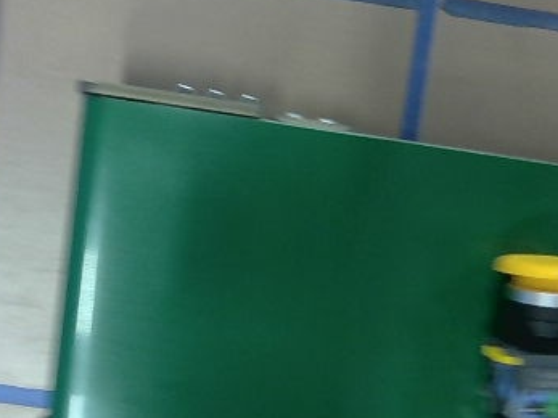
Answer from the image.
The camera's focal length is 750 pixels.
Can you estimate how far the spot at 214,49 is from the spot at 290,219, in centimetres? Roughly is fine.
11

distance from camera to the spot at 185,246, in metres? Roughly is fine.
0.33

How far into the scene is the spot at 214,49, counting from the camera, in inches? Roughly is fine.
15

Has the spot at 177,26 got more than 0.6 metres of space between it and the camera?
No

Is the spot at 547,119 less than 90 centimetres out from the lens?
Yes

